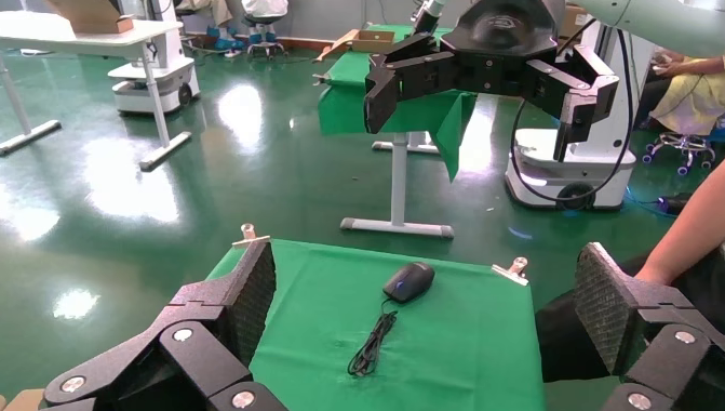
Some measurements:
1. What's the 3D distance the spot at pixel column 497, row 249 to the spot at pixel column 636, row 163 in metres? Just the number.
1.44
2. Who's closer to the camera, the spot at pixel column 69, row 281 or the spot at pixel column 337, row 373?
spot at pixel column 337, row 373
3. Give the 3D distance separating the mouse at column 408, row 281 and the spot at pixel column 240, row 176. (Unit: metres) Just the number.
2.05
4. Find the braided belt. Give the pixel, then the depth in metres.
Not in this picture.
